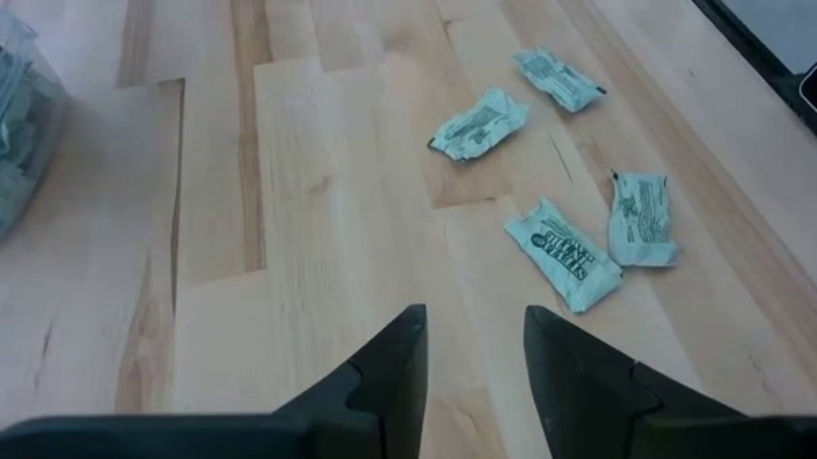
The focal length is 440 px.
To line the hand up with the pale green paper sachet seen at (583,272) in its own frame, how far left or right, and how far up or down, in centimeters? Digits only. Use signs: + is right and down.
[5.8, 2.6]
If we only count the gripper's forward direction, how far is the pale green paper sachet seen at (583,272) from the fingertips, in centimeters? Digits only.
9.4
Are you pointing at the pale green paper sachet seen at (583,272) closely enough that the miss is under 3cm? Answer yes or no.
no
